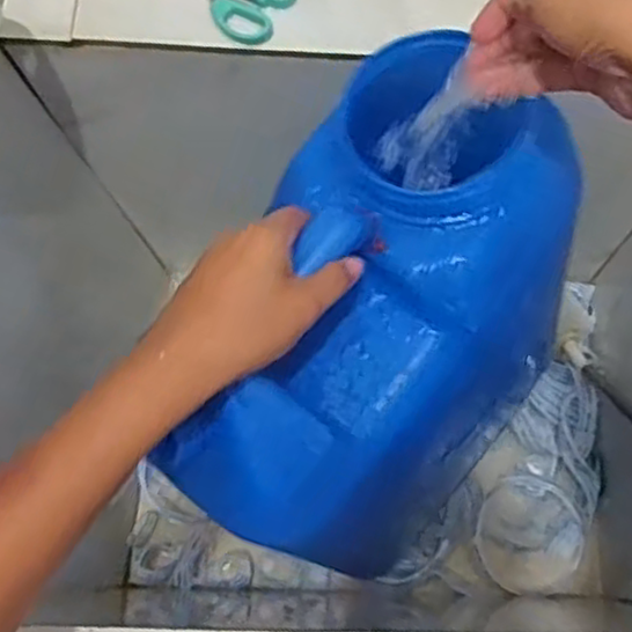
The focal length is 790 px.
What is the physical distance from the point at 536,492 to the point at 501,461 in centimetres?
5.7

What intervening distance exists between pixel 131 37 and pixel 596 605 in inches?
28.45

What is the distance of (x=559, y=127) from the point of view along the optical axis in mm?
460

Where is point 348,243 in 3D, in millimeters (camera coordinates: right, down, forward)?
(21, -41, 449)

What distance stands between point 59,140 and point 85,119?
0.140 ft

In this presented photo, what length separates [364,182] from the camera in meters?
0.463

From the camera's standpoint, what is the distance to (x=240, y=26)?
608mm

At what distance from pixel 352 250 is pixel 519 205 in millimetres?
106

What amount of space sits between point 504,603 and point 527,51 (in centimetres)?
66.4

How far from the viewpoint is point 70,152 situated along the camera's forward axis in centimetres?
74.8

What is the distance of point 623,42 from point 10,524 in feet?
1.055

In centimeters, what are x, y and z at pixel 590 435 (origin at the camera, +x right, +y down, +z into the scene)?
(30.3, 13.1, 84.5)

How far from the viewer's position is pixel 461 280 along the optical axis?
0.459 metres

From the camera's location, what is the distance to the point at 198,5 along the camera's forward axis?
0.621 m

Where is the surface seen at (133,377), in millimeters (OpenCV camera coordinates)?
(-83, 29, 376)

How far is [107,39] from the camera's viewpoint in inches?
24.42

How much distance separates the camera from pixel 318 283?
0.421m

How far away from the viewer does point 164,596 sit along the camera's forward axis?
0.851 metres
